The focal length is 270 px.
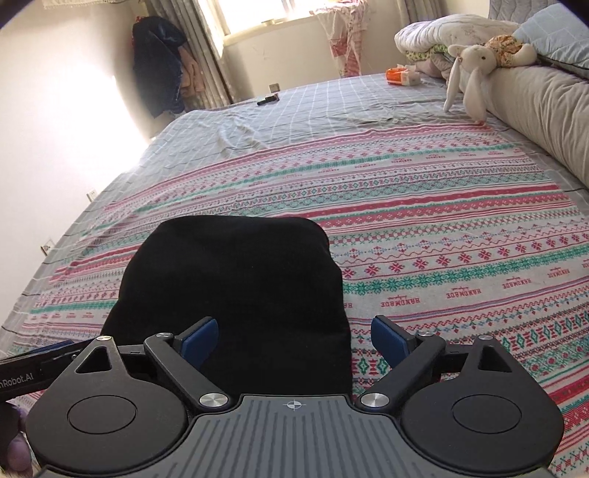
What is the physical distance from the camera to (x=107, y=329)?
0.655ft

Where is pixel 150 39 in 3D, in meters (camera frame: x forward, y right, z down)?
(1.494, -1.197, -1.762)

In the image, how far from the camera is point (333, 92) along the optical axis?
1046 millimetres

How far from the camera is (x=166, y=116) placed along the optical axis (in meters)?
2.134

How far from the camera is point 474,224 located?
0.305 m

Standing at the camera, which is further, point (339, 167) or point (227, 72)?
point (227, 72)

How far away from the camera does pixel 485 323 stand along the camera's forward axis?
8.31 inches

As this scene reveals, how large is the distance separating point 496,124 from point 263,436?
30.74 inches

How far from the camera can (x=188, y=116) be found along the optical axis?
139.6cm

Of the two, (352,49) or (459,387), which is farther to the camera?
(352,49)

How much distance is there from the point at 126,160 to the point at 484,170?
2240 mm

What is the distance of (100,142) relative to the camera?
1507mm

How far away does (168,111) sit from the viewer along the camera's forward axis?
2085mm

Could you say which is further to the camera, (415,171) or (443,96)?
(443,96)

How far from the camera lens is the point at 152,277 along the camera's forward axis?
245mm

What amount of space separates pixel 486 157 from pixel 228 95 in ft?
7.720

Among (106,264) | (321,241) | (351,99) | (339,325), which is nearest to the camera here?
(339,325)

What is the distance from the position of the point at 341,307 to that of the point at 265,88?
2.518 m

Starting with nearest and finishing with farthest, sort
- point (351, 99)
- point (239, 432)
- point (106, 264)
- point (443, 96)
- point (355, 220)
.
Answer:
1. point (239, 432)
2. point (355, 220)
3. point (106, 264)
4. point (443, 96)
5. point (351, 99)

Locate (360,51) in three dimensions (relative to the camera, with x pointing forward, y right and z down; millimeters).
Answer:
(1752, 526, -1660)

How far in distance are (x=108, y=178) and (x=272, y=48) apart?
67.91 inches

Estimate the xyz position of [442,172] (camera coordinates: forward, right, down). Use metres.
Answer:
(0.404, 0.248, -0.139)

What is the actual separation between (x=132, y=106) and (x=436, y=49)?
224.9 cm
